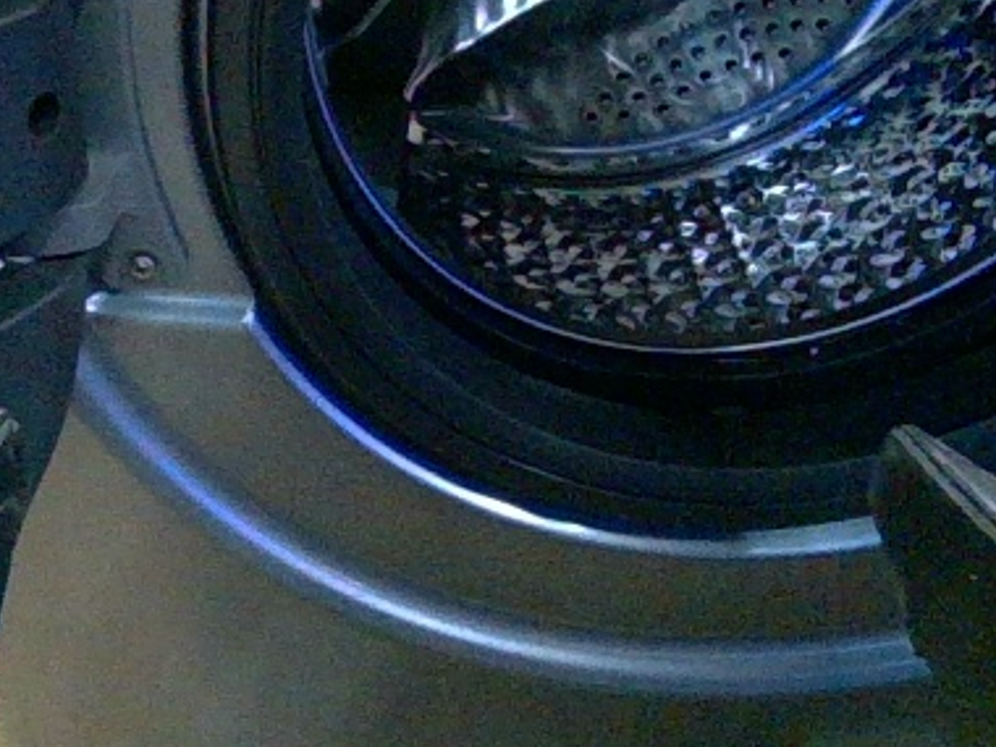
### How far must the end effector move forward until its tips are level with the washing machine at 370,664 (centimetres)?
22.1 centimetres

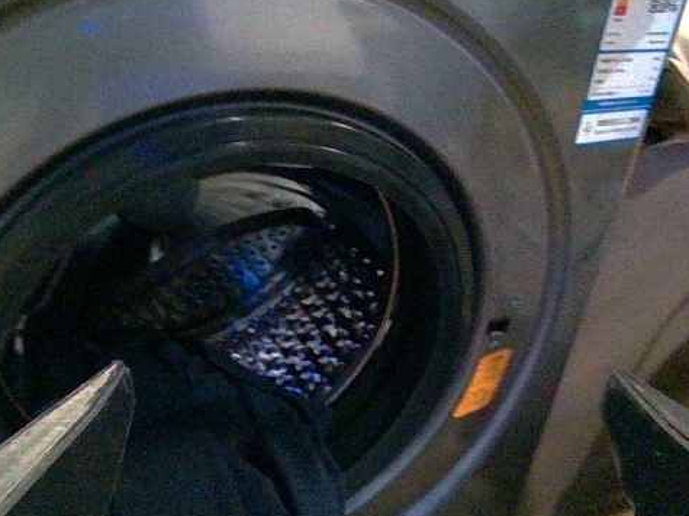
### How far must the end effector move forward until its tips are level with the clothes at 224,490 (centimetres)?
21.7 centimetres

